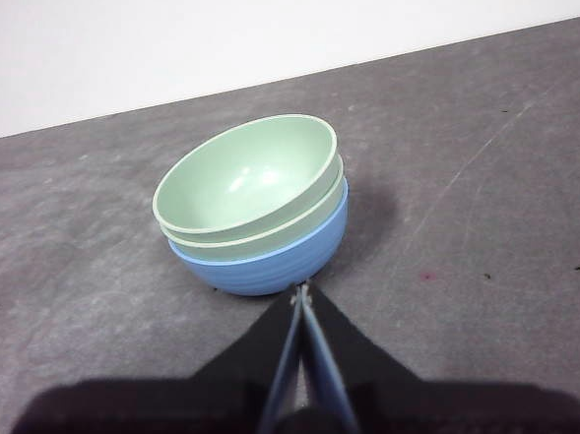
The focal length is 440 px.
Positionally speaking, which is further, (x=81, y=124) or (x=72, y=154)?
(x=81, y=124)

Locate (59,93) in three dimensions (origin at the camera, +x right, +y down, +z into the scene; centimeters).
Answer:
(-43.2, -23.2, 84.6)

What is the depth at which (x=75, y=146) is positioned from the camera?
2.471ft

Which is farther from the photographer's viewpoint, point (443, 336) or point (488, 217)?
point (488, 217)

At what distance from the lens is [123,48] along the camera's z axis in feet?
2.528

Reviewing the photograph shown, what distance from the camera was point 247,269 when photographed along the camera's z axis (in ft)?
0.911

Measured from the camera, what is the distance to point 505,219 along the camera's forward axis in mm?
321

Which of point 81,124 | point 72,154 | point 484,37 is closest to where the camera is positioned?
point 484,37

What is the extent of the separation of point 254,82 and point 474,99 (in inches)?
15.62

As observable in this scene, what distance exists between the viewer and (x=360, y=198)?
0.396 m

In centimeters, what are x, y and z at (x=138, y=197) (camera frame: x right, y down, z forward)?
(-17.6, -2.3, 52.2)

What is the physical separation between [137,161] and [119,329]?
334 mm

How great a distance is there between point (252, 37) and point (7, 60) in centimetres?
46.4

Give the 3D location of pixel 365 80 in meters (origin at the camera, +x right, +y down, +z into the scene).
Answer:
(0.112, -0.202, 0.649)

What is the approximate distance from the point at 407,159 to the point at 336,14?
361 millimetres

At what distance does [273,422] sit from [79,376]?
0.914 ft

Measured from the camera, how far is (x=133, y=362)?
30.5 cm

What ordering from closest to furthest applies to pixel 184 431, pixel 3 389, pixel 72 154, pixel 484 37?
1. pixel 184 431
2. pixel 3 389
3. pixel 484 37
4. pixel 72 154

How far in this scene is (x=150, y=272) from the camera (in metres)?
0.390

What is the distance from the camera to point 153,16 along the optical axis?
2.391 feet

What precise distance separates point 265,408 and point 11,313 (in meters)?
0.398

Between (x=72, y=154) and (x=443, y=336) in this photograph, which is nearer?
(x=443, y=336)

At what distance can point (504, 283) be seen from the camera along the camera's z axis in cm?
27.4
